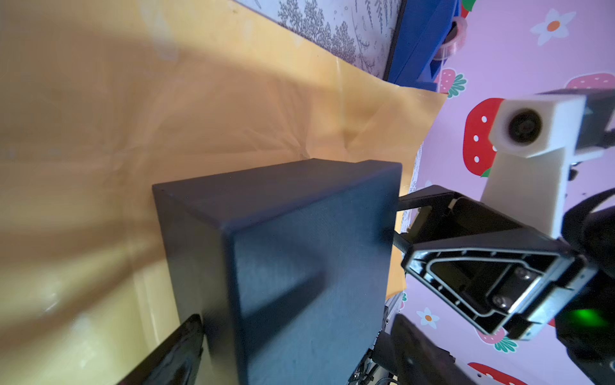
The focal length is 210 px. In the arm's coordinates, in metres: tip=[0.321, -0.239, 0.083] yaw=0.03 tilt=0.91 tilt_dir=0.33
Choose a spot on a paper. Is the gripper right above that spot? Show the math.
Paper: at (148, 92)
Spot straight below the gripper: (296, 326)
Error right in the picture ≈ -0.021 m
Error up in the picture ≈ 0.094 m
Picture right, in the arm's axes = (cos(yaw), sin(yaw)) = (cos(0.03), sin(0.03)) = (1.000, 0.030)
Picture up, in the arm's axes = (-sin(yaw), cos(yaw)) = (-0.030, 1.000)
Move = error right * picture right + error up * picture up = -0.021 * (1.000, 0.030) + 0.094 * (-0.030, 1.000) = (-0.024, 0.093) m
Goal = tip + move = (0.321, -0.239) + (-0.024, 0.093) = (0.297, -0.146) m
Length of the move = sqrt((-0.024)^2 + 0.093^2) = 0.096 m
Lined up (within 0.02 m)? 0.096 >= 0.02, so no
